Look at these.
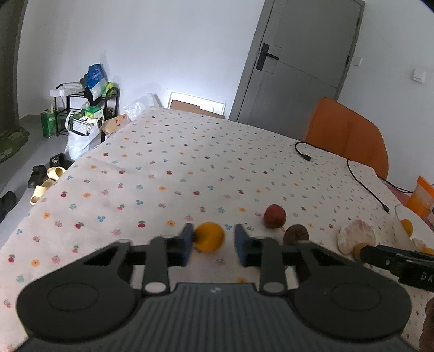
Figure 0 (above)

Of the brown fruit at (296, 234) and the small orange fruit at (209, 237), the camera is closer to the small orange fruit.
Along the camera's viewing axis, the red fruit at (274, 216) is 0.194 m out.
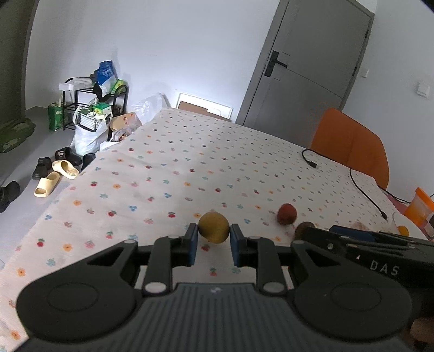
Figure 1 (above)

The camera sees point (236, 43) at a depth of 1.321 m.
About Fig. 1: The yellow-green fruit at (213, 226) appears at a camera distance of 0.150 m.
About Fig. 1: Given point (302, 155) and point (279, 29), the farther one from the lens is point (279, 29).
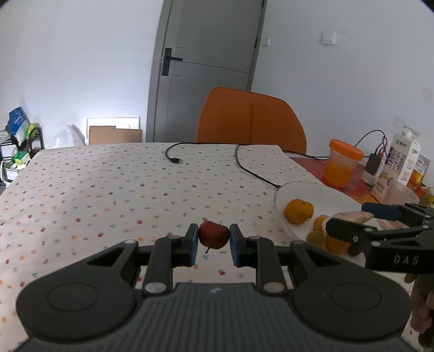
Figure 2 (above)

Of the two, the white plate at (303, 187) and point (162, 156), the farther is point (162, 156).
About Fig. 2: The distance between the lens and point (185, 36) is 1.280 m.
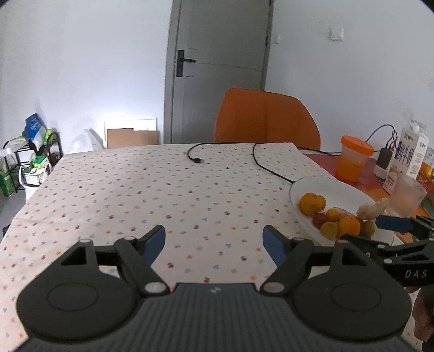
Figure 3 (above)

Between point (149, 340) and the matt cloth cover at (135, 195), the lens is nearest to point (149, 340).
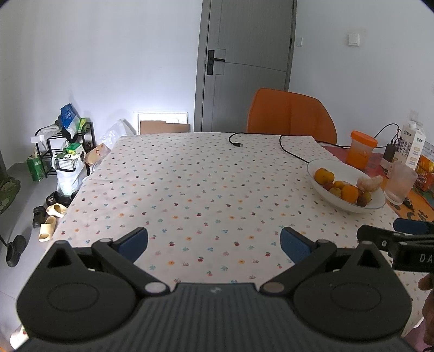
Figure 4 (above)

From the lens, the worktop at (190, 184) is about 0.389 m away.
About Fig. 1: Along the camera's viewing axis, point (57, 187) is 1.002 m out.
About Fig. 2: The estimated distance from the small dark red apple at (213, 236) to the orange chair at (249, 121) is 0.706 m.
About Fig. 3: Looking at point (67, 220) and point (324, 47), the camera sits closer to point (67, 220).
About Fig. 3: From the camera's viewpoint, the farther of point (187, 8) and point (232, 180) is point (187, 8).
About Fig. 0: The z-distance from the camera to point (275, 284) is 0.062 m.
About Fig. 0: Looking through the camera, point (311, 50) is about 1.262 m away.
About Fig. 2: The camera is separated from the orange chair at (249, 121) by 0.775 m.
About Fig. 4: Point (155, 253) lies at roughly 0.245 m from the camera.
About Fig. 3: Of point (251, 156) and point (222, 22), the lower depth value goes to point (251, 156).
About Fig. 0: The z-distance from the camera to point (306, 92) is 1.472 m.
